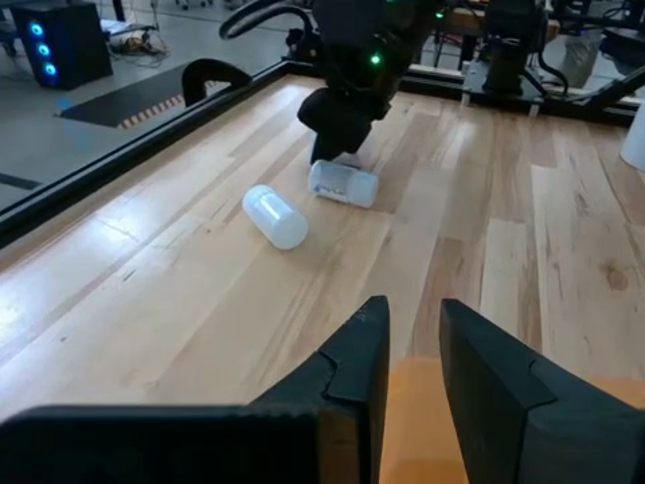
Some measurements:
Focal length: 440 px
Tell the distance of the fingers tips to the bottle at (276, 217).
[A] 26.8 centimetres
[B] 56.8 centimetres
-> [A]
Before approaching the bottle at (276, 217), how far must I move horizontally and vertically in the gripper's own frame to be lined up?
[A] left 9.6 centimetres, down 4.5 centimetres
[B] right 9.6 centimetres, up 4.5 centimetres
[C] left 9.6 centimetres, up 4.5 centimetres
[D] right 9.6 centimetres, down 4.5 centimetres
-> [A]
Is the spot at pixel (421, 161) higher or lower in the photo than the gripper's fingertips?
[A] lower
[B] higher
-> [B]
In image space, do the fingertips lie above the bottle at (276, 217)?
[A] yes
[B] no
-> [B]
